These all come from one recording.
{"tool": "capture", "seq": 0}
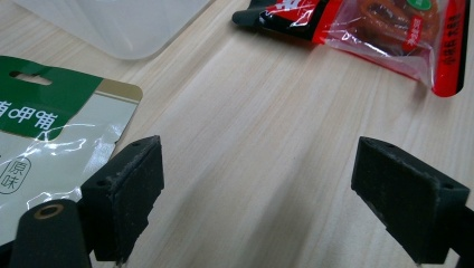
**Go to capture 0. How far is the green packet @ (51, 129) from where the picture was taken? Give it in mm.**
129 mm

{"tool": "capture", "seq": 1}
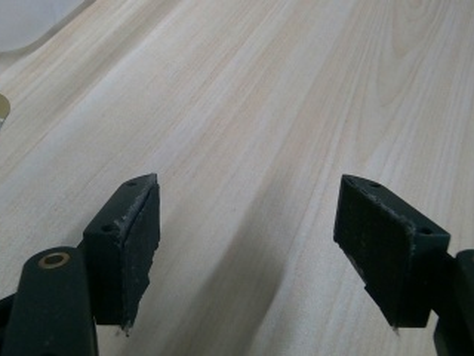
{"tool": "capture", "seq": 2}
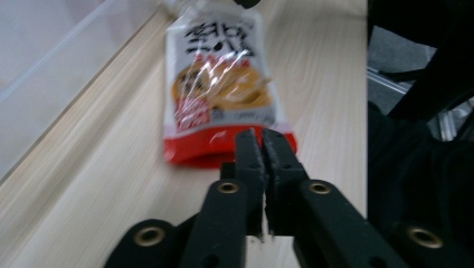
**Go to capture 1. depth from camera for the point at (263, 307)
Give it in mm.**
118 mm

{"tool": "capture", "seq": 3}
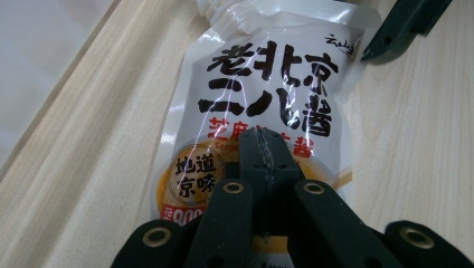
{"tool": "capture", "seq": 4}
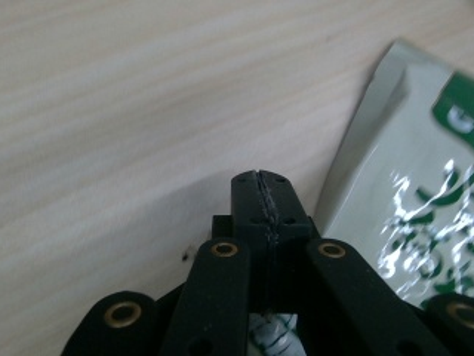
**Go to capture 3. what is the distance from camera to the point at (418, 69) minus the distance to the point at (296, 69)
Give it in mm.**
41 mm

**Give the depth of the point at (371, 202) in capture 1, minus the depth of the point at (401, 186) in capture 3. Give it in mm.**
-47 mm

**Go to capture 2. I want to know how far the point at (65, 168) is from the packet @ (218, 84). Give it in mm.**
113 mm

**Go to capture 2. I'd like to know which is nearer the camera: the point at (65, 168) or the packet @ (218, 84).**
The point at (65, 168)

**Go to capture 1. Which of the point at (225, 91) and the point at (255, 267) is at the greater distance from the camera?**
The point at (225, 91)

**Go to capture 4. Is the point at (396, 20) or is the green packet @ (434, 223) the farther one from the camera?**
The point at (396, 20)

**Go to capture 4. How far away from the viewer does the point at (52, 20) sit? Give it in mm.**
143 mm

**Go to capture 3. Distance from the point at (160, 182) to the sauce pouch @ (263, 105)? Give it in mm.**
54 mm

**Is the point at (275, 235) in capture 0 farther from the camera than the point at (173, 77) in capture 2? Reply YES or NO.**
NO

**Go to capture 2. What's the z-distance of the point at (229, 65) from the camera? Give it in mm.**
196 mm

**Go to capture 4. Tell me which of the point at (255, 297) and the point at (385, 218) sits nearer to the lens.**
The point at (255, 297)

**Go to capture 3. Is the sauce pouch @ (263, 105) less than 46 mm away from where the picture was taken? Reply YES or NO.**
NO

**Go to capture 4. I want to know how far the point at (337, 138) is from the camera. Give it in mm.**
137 mm

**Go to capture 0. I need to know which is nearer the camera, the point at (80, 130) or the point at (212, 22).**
The point at (80, 130)

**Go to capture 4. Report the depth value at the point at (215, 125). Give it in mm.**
134 mm

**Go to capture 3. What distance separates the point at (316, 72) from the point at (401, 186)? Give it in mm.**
73 mm

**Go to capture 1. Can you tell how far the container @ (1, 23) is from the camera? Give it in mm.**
117 mm

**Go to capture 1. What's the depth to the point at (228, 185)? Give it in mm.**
134 mm

